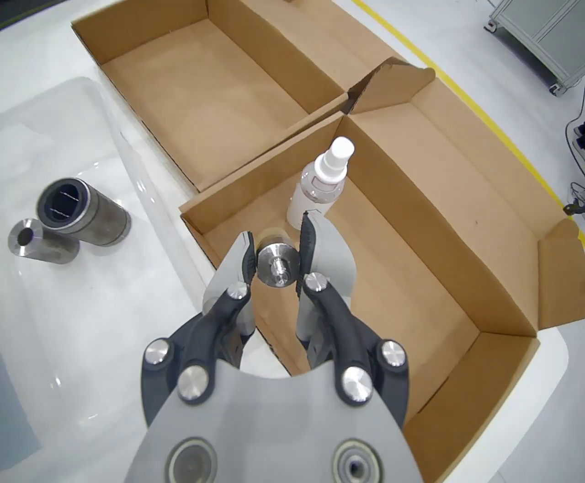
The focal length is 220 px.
distance camera to pixel 153,384 (inches)	2.4
nearest pick (pixel 367,269, pixel 181,97)	pixel 367,269
closer to camera (pixel 333,212 vs the white spray bottle)	white spray bottle
